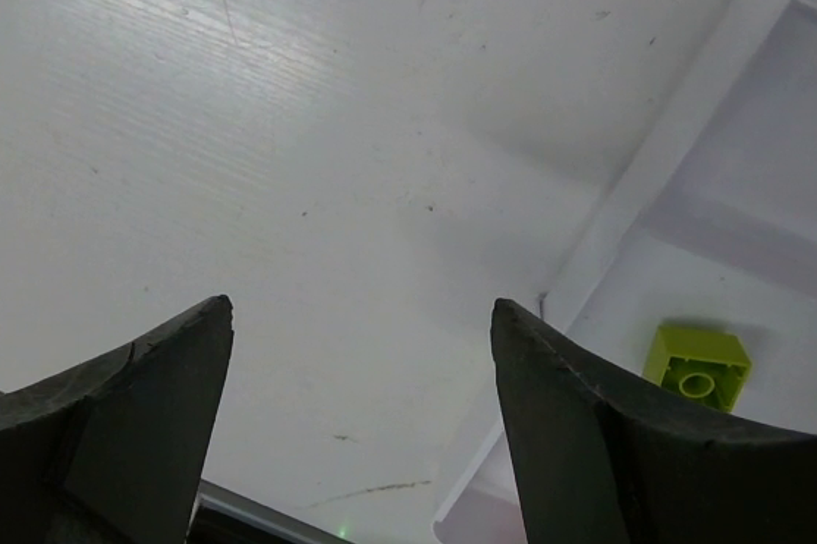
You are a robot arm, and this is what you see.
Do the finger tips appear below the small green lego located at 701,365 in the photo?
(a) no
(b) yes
a
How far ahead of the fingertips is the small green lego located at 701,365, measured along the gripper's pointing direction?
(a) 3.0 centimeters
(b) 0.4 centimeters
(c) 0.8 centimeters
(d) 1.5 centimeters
a
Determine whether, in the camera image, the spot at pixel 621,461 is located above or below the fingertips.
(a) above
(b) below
b
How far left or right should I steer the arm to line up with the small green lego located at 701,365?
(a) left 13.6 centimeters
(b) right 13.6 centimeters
b
